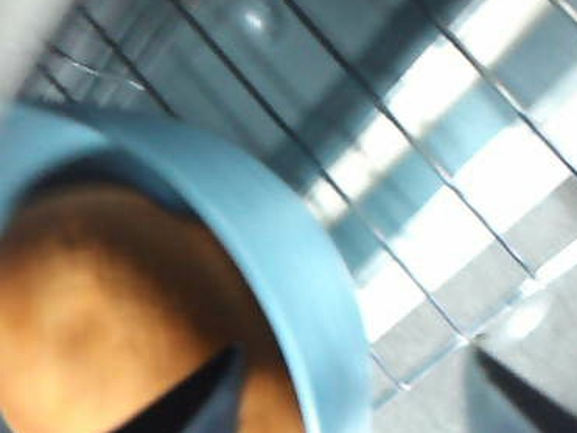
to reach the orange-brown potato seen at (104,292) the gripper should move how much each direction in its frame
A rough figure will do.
left: 5 centimetres; up: 1 centimetre; forward: 1 centimetre
